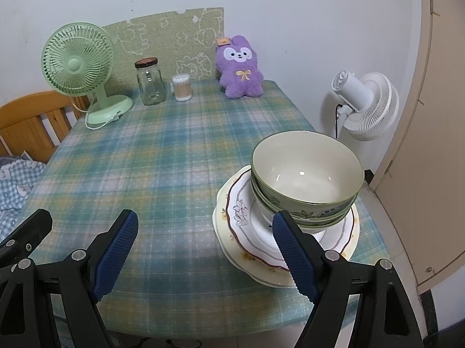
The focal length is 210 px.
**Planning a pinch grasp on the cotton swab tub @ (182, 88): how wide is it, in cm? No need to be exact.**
6

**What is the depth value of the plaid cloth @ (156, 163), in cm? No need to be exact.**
41

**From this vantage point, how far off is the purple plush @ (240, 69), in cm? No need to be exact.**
57

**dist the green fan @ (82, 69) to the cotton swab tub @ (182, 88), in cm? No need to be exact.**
30

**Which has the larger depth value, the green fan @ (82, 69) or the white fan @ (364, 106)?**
white fan

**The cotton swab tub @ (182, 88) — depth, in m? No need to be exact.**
0.60

